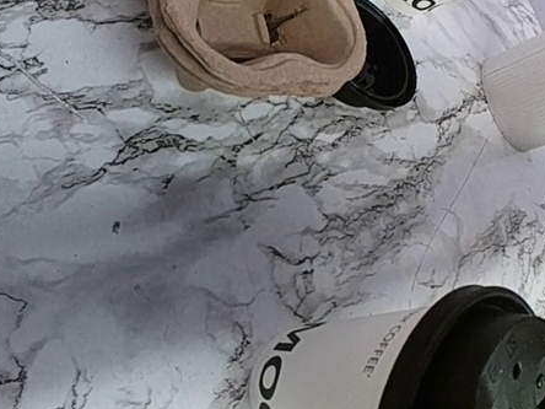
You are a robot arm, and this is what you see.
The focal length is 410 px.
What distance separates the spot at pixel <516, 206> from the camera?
34.2 cm
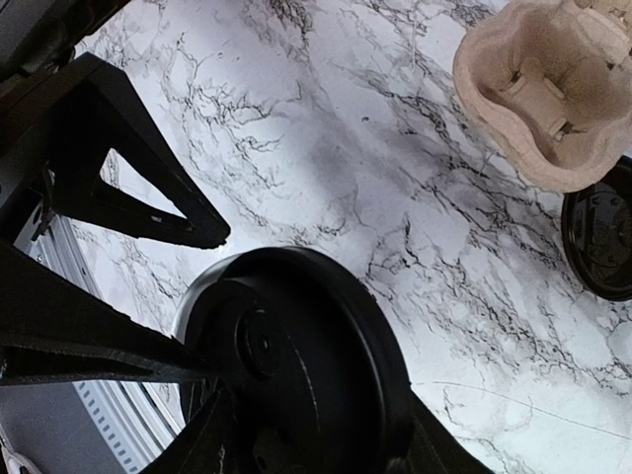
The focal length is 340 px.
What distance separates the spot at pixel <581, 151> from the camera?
13.9 cm
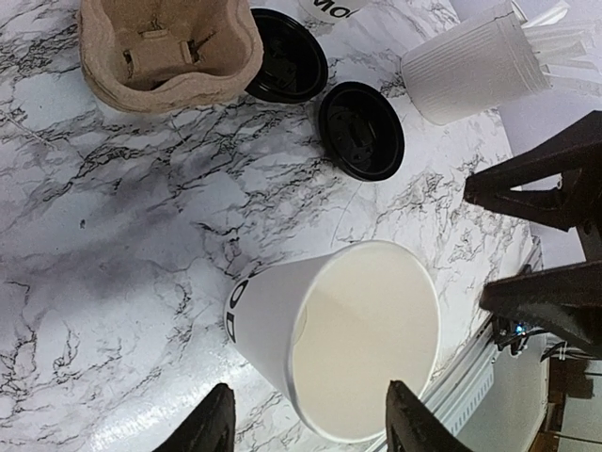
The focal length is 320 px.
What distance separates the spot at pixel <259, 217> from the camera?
22.0 cm
